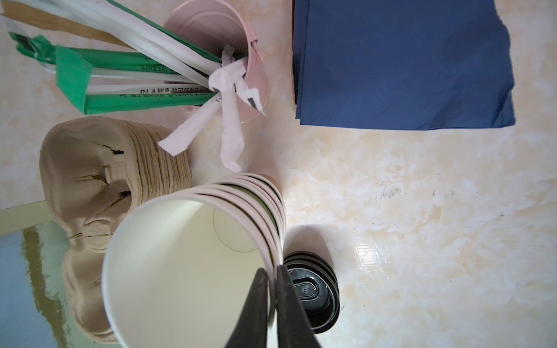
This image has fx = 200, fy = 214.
In the real scene, the surface at (x=341, y=185) and the surface at (x=350, y=242) are separated by 8.2 cm, point to point.
From where the picture was taken, the surface at (x=206, y=119) is about 13.7 cm away.
Going straight from the surface at (x=332, y=219) to the surface at (x=206, y=119) covers 23.3 cm.
Comparing the surface at (x=97, y=252) with the surface at (x=263, y=326), the object at greater depth is the surface at (x=97, y=252).
The vector from the surface at (x=261, y=261) to the surface at (x=263, y=326) has a length of 10.9 cm.
The surface at (x=341, y=185) is at a depth of 28.9 cm.
